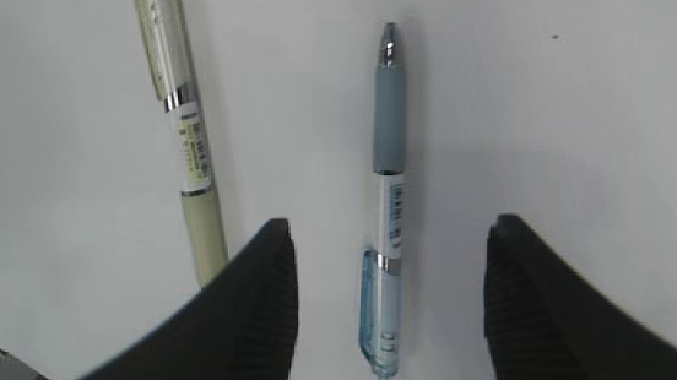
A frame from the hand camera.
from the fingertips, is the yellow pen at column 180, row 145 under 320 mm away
Yes.
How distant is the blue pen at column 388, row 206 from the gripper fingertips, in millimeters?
105
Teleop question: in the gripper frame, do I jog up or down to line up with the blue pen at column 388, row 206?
down
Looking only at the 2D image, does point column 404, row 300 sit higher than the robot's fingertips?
No.
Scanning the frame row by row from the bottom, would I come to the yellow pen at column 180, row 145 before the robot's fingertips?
No.
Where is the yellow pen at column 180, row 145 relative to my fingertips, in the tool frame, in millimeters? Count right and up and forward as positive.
-76, -33, 104
